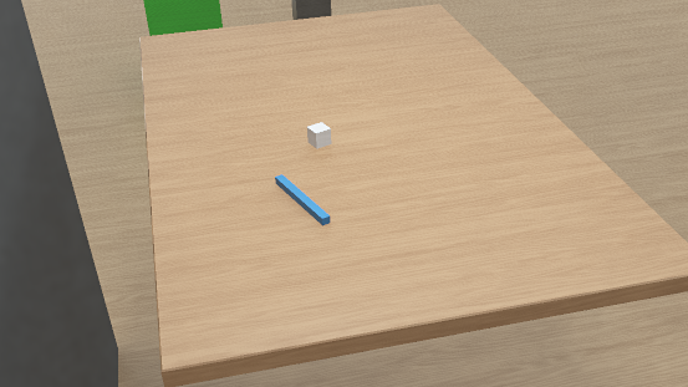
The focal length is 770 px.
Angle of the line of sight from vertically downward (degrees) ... 58
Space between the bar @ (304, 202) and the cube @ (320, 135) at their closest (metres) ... 0.11
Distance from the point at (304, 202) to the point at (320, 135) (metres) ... 0.19
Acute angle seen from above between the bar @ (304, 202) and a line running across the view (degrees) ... 58
